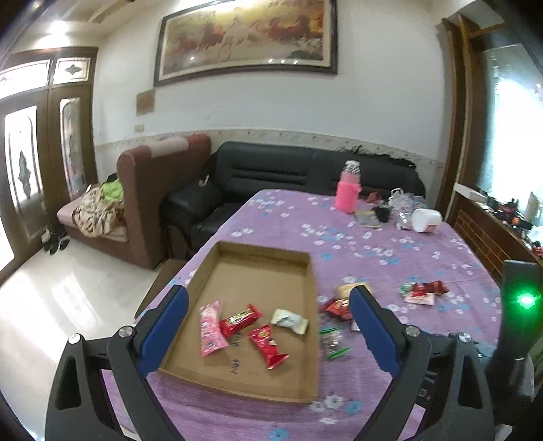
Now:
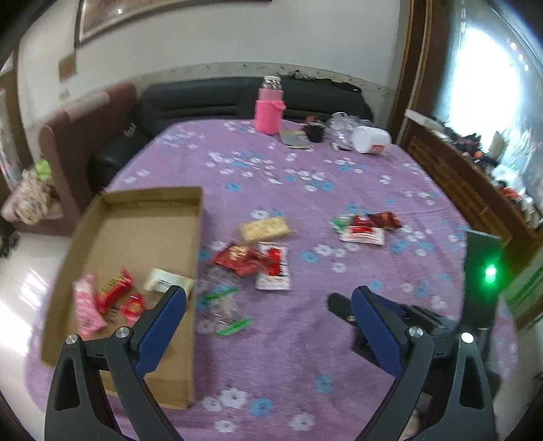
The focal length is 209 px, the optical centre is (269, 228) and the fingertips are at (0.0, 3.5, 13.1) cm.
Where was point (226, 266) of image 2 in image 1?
[333, 313]
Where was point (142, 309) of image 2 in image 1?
[269, 337]
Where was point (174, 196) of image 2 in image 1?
[286, 257]
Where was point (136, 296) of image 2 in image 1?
[266, 327]
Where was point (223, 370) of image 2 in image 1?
[328, 382]
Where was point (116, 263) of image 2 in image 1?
[235, 299]
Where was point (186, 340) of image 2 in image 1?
[307, 360]
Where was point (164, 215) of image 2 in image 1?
[275, 270]
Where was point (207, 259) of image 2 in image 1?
[315, 307]
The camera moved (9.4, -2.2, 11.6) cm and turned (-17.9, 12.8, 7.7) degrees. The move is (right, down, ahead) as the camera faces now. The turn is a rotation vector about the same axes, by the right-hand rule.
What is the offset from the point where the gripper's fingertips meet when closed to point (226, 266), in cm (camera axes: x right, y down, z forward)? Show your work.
Match in image 1: (333, 313)
Lens distortion: too large to triangulate
Depth ≈ 24.9 cm
Right of the camera ≈ -5.3 cm
Down from the camera ≈ 4.7 cm
From the fingertips = (right, down, depth) - fingertips = (-5.3, 4.7, 24.9) - (0.0, 3.5, 13.1) = (-5.3, 1.2, 11.8) cm
Between the fingers? no
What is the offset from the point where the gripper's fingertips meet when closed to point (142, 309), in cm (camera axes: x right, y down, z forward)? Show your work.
Match in image 1: (269, 337)
Lens distortion: too large to triangulate
Depth ≈ 18.8 cm
Right of the camera ≈ -14.2 cm
Down from the camera ≈ 9.1 cm
From the fingertips = (right, down, depth) - fingertips = (-14.2, 9.1, 18.8) - (0.0, 3.5, 13.1) = (-14.2, 5.6, 5.7) cm
Between the fingers? no
